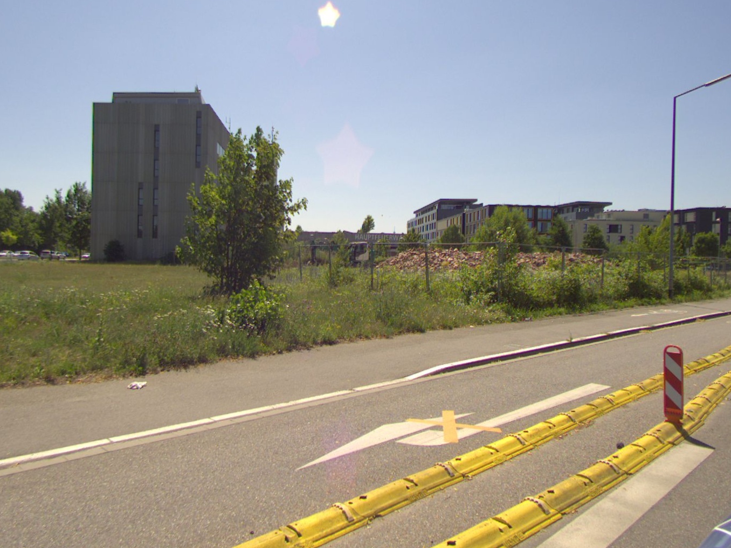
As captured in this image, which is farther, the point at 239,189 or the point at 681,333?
the point at 239,189

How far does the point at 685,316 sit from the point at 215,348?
14.9 meters

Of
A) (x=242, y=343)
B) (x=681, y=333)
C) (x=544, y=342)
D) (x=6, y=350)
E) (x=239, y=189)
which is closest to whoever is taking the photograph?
(x=6, y=350)

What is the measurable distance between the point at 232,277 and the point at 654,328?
38.0 ft

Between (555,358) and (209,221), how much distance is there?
9835 millimetres

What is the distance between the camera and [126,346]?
6923 millimetres

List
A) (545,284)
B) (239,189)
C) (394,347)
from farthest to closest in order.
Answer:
(545,284)
(239,189)
(394,347)

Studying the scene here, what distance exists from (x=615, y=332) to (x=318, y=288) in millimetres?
11326

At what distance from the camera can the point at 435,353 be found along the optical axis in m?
8.69

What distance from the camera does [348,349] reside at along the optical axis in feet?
28.8

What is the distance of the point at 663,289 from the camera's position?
2404 centimetres

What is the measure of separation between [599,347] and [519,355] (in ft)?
6.87

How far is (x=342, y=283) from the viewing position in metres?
20.3

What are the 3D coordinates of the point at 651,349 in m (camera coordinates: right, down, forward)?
(5.17, 1.32, 10.51)

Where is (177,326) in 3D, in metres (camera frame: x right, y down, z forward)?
(-2.88, 0.78, 7.90)

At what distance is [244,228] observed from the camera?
1587 cm

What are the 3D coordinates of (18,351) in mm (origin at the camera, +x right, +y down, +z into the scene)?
(-4518, 980, 6513)

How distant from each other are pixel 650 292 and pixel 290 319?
1791 cm

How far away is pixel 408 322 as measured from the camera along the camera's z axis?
11.3m

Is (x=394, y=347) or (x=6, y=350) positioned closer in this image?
(x=6, y=350)

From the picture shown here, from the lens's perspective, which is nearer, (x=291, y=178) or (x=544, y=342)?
(x=544, y=342)

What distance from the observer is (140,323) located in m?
9.62

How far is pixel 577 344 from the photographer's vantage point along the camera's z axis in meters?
11.0
